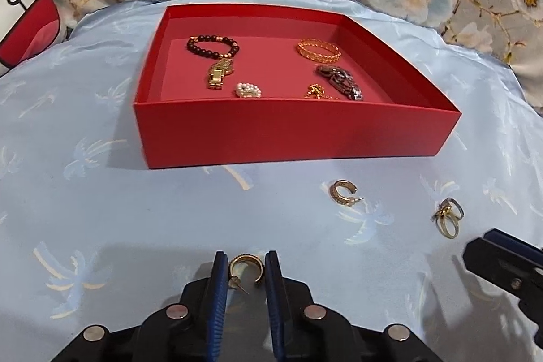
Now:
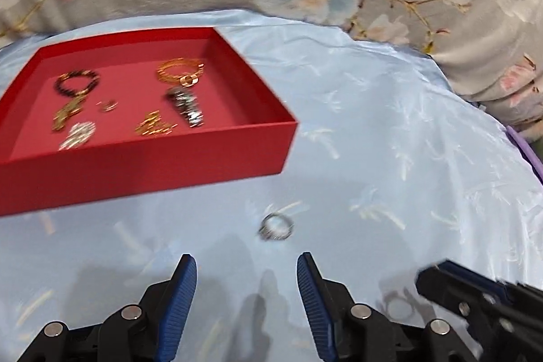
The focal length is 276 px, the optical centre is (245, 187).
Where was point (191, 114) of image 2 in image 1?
[355, 91]
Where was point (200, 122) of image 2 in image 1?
[360, 100]
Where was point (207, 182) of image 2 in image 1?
[388, 154]
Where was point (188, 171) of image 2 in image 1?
[381, 141]
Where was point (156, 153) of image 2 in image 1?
[368, 119]
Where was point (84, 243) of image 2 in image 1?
[290, 200]
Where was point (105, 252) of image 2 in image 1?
[317, 209]
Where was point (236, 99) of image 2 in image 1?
[379, 84]
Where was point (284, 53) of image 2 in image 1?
[400, 48]
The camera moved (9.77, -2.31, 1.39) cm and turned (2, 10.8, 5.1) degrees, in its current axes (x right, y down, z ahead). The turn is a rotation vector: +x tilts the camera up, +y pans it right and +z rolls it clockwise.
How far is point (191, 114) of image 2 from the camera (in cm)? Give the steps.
Match in image 1: (355, 91)
Lens distortion: too large to triangulate
Estimated depth ≈ 24.1 cm
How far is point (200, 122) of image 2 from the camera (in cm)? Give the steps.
Match in image 1: (360, 100)
Lens distortion: too large to triangulate
Estimated depth ≈ 24.5 cm
